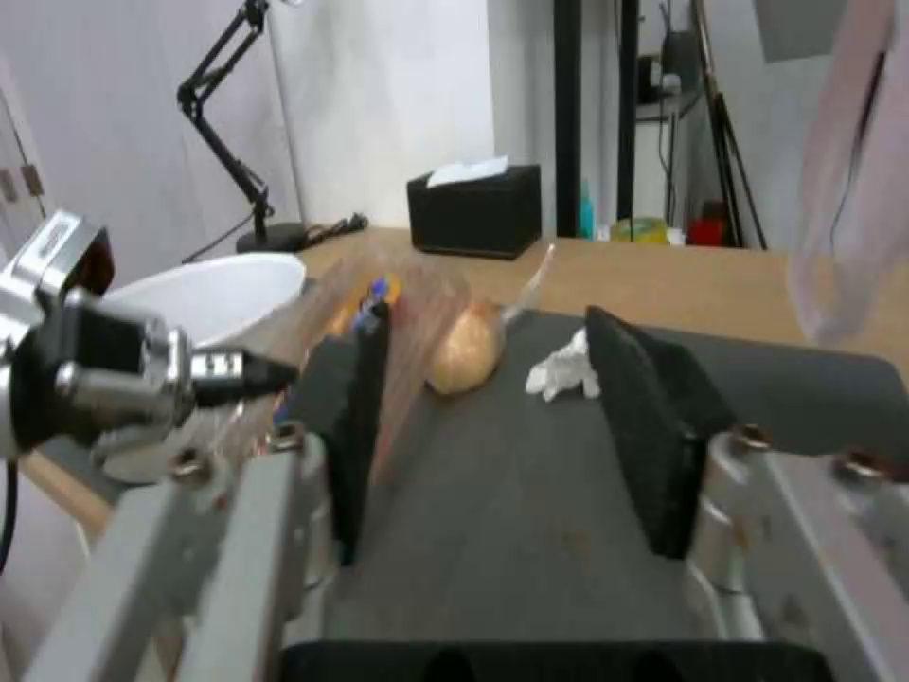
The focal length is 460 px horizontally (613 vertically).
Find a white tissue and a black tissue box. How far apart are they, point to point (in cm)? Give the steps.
White tissue: at (450, 173), depth ≈ 81.7 cm
Black tissue box: at (490, 216), depth ≈ 76.2 cm
Difference in the image plane ≈ 9.6 cm
Depth difference = 81.7 - 76.2 = 5.5 cm
Total distance = sqrt(difference in the image plane^2 + depth difference^2) = sqrt(9.6^2 + 5.5^2) = 11.1 cm
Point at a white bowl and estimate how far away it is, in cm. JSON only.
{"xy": [219, 296], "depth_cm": 54.1}
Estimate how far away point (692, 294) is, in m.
0.56
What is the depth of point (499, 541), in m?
0.30
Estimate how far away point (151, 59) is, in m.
1.16
